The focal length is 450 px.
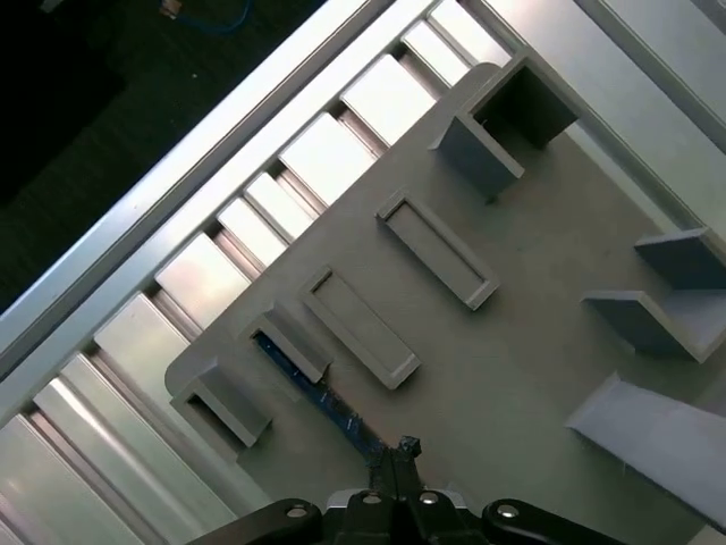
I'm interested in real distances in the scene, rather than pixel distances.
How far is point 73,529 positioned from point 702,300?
28.7 centimetres

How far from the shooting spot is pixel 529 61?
0.162 m

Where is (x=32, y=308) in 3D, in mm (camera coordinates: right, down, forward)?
(-150, 14, 202)

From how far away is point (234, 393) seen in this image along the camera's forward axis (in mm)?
189

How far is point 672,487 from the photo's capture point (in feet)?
0.438

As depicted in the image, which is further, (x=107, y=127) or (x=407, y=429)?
(x=107, y=127)

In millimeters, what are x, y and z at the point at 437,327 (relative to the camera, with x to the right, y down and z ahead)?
(33, 21, 196)

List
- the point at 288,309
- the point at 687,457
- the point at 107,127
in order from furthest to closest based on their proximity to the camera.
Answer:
the point at 107,127, the point at 288,309, the point at 687,457

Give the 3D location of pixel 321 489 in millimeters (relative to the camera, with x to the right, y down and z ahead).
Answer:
(-17, 93, 196)

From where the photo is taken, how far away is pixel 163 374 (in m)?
0.202

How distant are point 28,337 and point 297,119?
0.518 ft

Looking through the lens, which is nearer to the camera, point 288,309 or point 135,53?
point 288,309

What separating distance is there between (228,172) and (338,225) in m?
0.057

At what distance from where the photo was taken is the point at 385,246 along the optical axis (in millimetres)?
197

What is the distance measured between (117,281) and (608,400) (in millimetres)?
222

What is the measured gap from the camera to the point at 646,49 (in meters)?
0.204

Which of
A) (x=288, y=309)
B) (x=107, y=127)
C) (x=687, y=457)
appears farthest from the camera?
(x=107, y=127)

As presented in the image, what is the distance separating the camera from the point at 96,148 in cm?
99.1

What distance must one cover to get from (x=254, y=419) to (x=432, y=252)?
0.331 ft

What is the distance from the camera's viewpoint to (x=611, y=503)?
0.198m

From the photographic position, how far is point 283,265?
0.197m

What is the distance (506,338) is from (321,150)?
11.8cm

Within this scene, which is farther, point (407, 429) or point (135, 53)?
point (135, 53)
